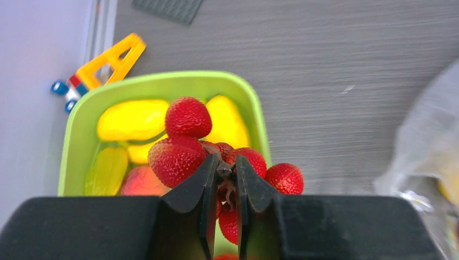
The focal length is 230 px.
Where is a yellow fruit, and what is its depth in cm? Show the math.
Pixel: (131, 121)
Opposite edges: (132, 100), (133, 139)
Size in the image = √((133 - 132)² + (139 - 100)²) = 39 px
Physical size ≈ 6.0 cm
Depth = focal length × physical size / size in the image = 230 × 6.0 / 39 = 35.4 cm
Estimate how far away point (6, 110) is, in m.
0.330
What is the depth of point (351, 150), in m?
0.374
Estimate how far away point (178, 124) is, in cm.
16.7
